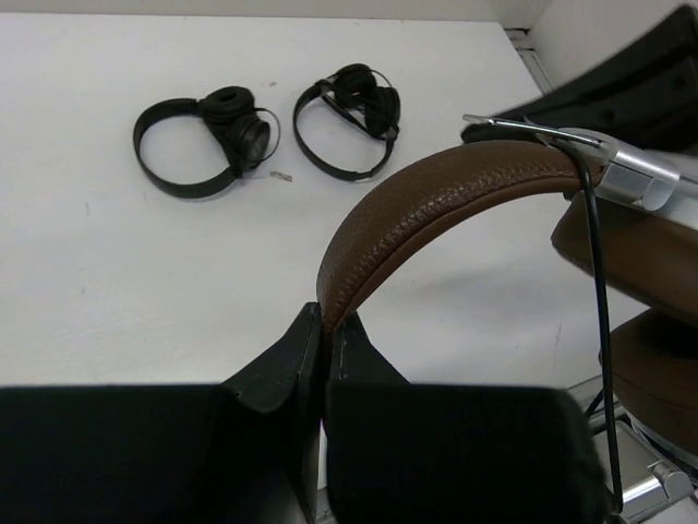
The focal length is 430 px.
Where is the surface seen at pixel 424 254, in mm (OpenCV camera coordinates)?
(105, -15, 598)

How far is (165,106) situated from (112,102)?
7.2 cm

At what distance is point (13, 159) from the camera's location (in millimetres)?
495

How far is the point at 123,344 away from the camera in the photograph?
45.0 centimetres

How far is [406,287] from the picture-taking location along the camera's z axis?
57.0cm

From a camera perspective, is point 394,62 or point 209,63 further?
point 394,62

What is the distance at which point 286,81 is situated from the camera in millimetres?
657

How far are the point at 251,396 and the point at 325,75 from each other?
695mm

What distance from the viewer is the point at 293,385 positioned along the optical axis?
79mm

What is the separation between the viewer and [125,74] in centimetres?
58.3

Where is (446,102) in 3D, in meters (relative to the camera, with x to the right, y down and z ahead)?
(0.169, -0.283, 0.738)

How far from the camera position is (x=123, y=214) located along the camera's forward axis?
0.505 metres

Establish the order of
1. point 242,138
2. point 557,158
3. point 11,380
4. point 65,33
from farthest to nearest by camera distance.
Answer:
point 65,33 > point 242,138 > point 11,380 > point 557,158

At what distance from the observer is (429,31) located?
80.5cm

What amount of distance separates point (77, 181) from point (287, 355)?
0.526m

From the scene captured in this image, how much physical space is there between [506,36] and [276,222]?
664mm

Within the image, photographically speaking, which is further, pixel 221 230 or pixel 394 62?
pixel 394 62
